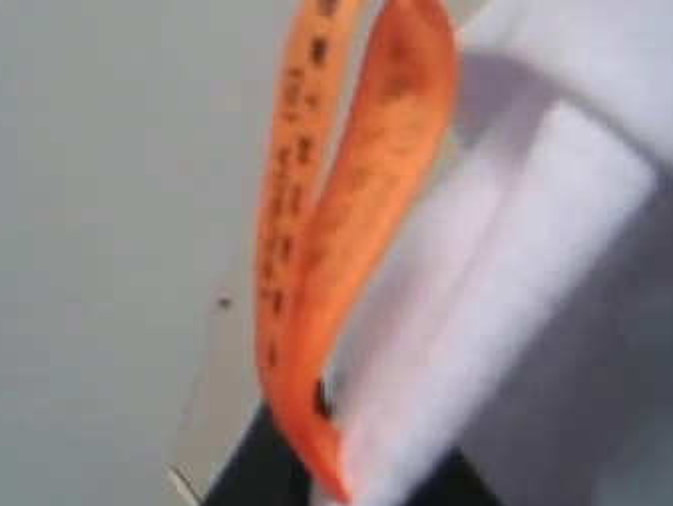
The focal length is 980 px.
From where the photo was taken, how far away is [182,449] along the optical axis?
24.44 inches

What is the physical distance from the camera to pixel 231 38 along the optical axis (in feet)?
1.65

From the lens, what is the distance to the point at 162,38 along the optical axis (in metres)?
0.48

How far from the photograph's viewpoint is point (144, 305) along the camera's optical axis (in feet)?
1.82

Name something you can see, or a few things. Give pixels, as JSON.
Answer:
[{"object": "collar", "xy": [576, 240]}, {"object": "orange neck tag", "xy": [337, 198]}]

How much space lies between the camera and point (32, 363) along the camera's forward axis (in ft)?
1.76

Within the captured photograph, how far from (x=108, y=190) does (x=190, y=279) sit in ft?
0.26

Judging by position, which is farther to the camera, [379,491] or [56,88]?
[56,88]

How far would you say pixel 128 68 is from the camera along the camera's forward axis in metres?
0.48

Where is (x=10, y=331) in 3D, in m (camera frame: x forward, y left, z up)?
(0.521, 0.171, -0.041)

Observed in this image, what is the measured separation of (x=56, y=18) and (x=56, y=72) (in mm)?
26

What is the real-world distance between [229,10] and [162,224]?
0.401ft

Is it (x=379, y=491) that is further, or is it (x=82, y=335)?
(x=82, y=335)

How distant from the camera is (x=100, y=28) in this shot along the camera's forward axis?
46.6 cm

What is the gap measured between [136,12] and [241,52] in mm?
62

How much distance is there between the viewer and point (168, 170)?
522 mm

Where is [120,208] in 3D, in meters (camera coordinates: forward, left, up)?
(0.519, 0.115, 0.024)
